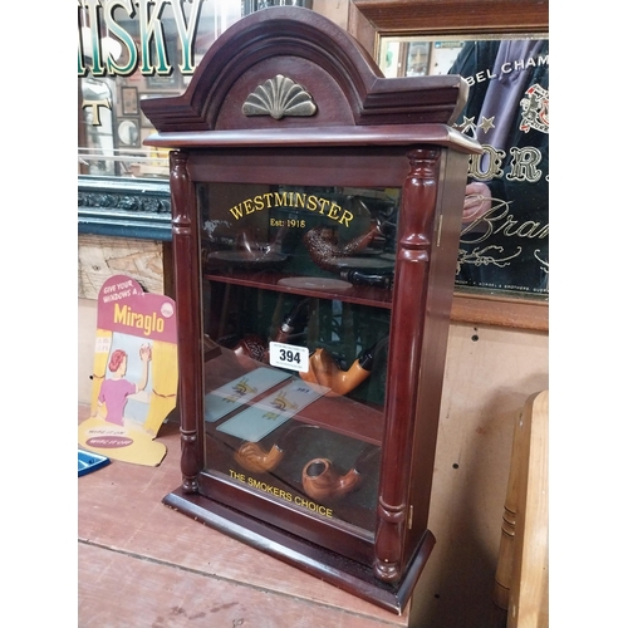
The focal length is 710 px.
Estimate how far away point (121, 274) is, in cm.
115.5
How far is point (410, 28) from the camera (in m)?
0.935
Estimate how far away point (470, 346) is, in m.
1.048
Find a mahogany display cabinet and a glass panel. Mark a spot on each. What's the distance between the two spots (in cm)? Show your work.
Mahogany display cabinet: pixel (313, 298), depth ≈ 88.6 cm
Glass panel: pixel (298, 342), depth ≈ 92.8 cm
Offset in the image plane ≈ 6.0 cm
Depth offset = 92.8 − 88.6 = 4.2 cm
Total distance = √(offset in the image plane² + depth offset²) = √(6.0² + 4.2²) = 7.3 cm
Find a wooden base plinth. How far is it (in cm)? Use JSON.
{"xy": [305, 552], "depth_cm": 88.0}
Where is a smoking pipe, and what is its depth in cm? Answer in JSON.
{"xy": [335, 373], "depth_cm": 92.2}
